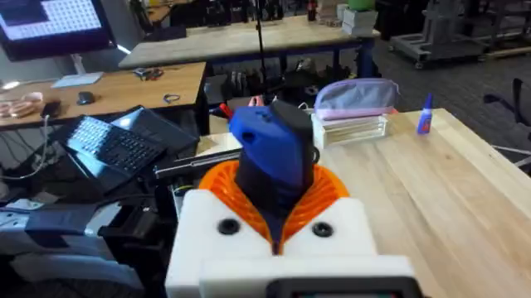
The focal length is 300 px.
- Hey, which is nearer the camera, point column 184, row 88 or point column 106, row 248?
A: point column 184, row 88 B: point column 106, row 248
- B
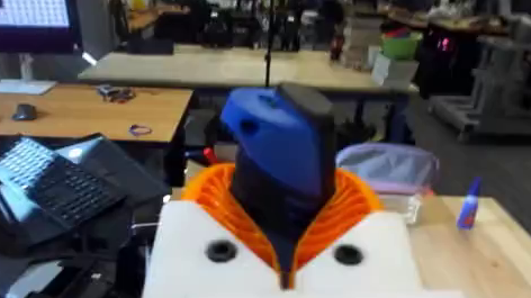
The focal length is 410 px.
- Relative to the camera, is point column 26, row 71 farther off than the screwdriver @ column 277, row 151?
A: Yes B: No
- A
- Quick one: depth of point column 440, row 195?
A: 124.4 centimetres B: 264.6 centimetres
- B
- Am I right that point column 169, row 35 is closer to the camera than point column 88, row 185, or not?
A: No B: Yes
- A
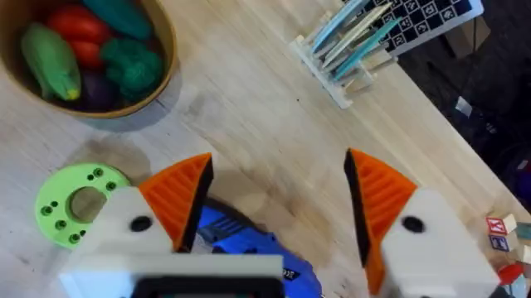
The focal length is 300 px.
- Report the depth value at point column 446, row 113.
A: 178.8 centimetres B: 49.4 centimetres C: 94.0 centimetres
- A
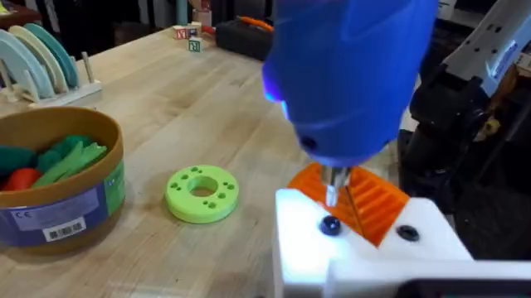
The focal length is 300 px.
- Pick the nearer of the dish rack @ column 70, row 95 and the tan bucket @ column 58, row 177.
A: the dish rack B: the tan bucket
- B
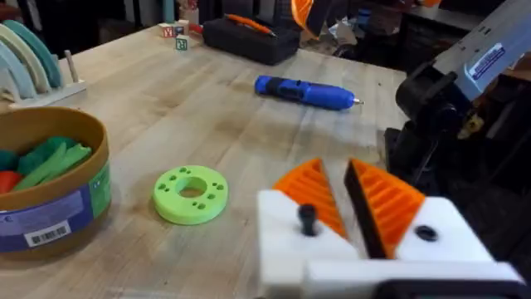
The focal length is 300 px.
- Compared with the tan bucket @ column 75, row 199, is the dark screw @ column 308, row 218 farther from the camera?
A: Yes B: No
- B
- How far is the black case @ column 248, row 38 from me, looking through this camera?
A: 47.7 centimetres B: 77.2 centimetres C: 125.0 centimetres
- B
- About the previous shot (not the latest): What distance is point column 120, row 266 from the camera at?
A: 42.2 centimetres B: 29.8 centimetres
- B
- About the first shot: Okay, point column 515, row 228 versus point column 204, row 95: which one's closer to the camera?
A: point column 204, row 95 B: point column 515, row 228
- B
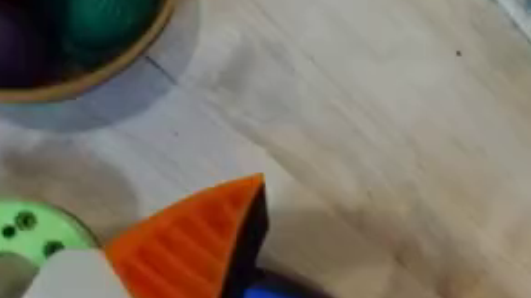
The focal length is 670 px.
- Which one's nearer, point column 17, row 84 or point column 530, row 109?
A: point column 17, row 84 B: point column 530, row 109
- A
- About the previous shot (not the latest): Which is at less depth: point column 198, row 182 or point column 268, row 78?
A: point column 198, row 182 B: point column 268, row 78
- A
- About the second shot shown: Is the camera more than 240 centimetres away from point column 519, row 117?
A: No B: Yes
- B
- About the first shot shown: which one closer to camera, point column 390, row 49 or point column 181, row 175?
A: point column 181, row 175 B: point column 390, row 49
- A
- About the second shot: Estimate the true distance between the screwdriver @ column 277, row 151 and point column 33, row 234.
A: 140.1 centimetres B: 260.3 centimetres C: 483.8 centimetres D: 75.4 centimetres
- D
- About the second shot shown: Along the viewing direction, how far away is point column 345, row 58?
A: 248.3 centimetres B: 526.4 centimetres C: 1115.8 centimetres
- A
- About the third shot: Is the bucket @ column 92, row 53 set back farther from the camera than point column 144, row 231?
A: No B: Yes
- B
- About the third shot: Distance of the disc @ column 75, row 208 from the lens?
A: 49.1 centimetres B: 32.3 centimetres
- B
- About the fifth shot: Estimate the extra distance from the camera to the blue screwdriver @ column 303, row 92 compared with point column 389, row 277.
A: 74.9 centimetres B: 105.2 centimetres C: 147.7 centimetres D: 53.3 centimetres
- D
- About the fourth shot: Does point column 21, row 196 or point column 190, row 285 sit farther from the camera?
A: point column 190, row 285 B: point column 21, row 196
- A
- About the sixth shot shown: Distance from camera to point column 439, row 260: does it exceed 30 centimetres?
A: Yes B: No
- A
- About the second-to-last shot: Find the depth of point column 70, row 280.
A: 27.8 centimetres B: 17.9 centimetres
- A
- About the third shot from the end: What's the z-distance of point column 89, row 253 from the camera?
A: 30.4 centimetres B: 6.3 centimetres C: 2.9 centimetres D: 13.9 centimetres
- A
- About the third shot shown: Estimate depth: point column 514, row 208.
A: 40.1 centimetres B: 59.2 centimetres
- B
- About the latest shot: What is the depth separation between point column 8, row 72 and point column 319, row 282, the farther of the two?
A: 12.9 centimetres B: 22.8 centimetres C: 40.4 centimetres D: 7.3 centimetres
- D
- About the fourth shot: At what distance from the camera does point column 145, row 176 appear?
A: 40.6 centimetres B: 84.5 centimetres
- A
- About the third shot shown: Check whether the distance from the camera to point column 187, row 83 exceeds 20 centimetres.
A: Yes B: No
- A
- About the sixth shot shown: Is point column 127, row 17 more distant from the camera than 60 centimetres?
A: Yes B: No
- B
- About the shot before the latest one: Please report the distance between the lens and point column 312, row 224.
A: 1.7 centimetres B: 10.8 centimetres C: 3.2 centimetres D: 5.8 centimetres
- B
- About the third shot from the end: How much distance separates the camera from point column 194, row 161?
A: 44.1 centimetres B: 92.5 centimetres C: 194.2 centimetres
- A
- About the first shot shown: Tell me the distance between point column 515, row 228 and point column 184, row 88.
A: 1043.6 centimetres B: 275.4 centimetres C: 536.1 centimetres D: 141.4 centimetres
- D
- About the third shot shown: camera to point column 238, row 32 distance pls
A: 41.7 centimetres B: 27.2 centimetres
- A
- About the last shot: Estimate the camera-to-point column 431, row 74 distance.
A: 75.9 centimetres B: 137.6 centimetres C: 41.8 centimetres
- C
